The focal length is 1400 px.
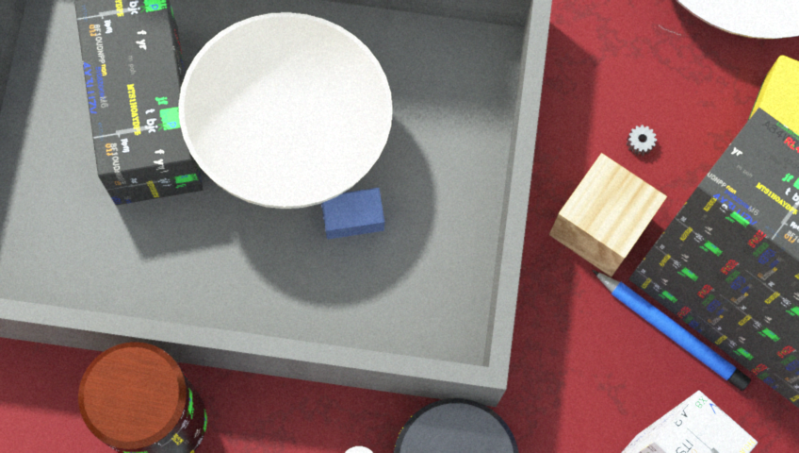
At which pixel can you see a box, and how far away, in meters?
(136, 98), 0.960 meters

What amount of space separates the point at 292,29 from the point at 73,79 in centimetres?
17.6

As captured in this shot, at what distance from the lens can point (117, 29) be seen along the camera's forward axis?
97.4cm

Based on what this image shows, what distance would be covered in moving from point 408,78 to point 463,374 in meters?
0.248

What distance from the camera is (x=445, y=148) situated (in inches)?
40.51

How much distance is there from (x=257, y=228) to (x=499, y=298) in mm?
194

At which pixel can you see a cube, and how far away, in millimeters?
[606, 214], 964 millimeters

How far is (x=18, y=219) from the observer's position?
1.007 m

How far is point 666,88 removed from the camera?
1.049 metres

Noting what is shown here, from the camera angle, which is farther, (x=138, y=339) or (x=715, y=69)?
(x=715, y=69)

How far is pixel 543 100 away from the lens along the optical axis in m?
1.044

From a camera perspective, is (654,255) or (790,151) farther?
(654,255)

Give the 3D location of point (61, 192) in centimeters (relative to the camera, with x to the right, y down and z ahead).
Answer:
(-24.5, -2.5, 101.4)

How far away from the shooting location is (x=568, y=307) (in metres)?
1.001

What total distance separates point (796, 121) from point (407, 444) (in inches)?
14.24

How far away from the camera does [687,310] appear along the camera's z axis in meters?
0.975

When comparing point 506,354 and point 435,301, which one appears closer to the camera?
point 506,354

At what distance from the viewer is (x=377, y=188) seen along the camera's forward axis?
99.4 cm

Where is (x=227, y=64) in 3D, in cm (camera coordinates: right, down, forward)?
(-12.1, -11.4, 98.9)
